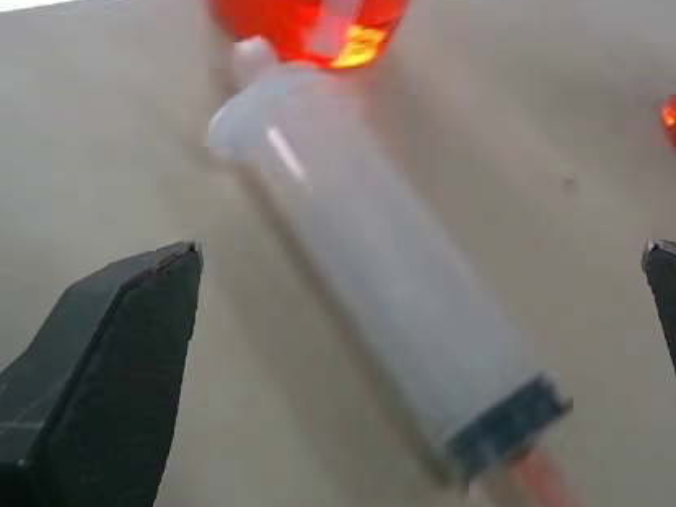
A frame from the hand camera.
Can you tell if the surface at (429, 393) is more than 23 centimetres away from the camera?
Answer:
no
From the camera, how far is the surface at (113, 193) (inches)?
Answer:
The surface at (113, 193) sits about 6.9 inches away.
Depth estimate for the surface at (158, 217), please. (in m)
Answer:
0.176 metres from the camera.
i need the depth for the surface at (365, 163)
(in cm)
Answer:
Somewhere near 19.7 centimetres.
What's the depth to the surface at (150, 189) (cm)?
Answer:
Depth: 18.1 centimetres.
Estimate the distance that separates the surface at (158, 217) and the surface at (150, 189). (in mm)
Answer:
Estimated: 10 millimetres.
